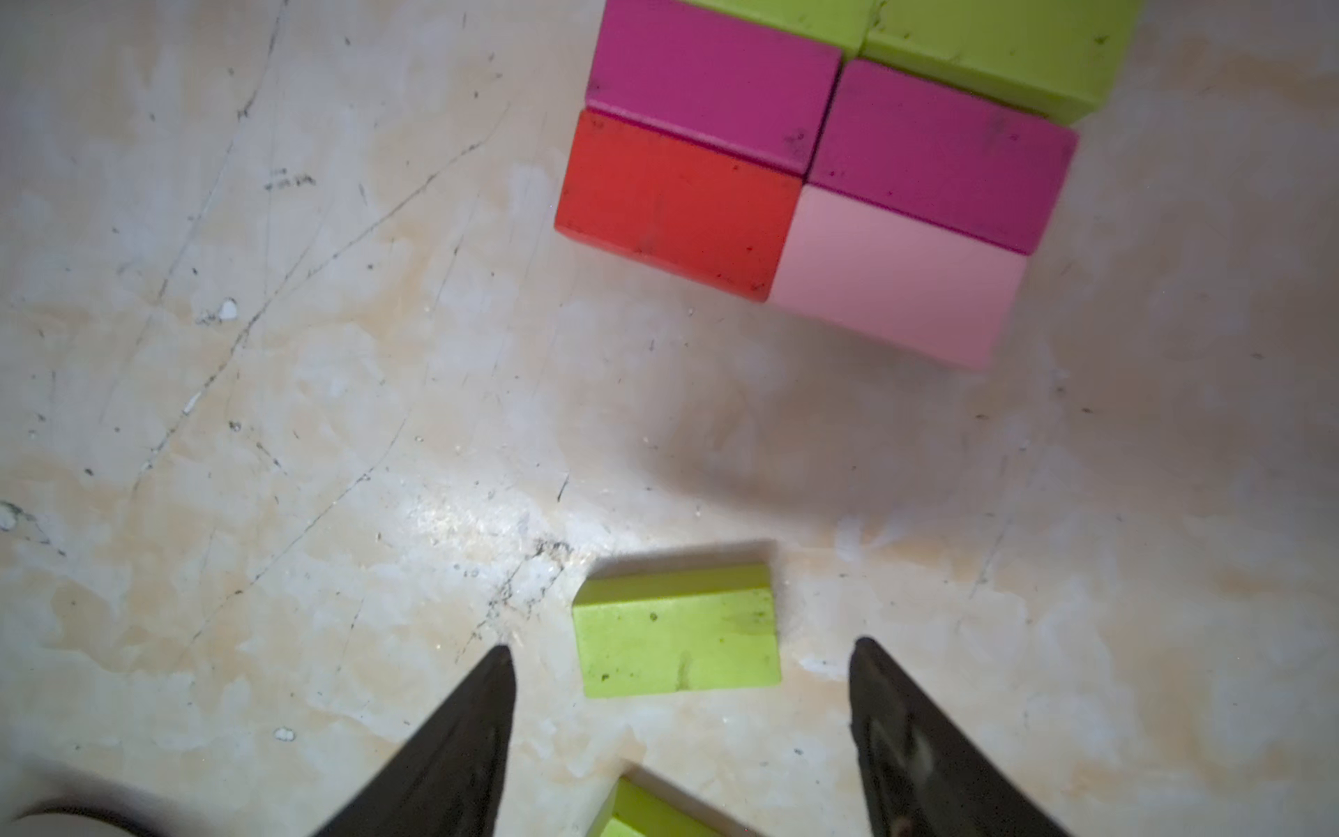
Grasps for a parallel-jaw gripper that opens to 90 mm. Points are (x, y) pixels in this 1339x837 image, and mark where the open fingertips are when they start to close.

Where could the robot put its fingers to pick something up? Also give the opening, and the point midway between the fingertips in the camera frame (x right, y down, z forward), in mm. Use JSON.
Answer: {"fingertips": [[667, 538], [688, 700]], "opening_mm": 52, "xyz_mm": [2, 62, 150]}

